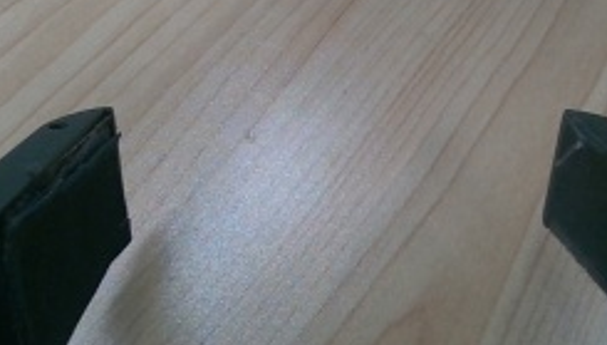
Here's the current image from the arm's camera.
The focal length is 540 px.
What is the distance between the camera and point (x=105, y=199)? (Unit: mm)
Approx. 89 millimeters
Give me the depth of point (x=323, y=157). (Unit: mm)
Approx. 128 millimeters
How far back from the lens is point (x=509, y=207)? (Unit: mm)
Approx. 124 millimeters
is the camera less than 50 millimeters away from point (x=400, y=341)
No
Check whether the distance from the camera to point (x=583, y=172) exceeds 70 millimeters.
Yes
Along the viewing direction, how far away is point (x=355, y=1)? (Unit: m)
Approx. 0.15 meters
